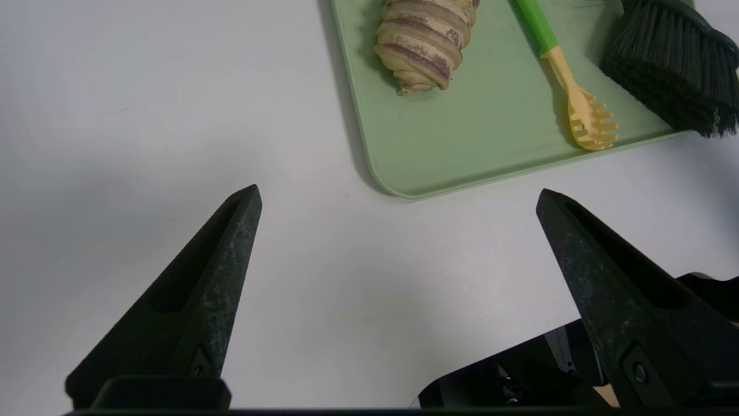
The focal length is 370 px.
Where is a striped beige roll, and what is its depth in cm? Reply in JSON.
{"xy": [424, 33], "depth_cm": 24.6}
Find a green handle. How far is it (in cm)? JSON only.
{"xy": [542, 23], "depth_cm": 31.1}
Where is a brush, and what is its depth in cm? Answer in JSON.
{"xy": [671, 58], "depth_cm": 31.3}
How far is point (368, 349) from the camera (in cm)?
27.1
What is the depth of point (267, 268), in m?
0.25
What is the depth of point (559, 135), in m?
0.33
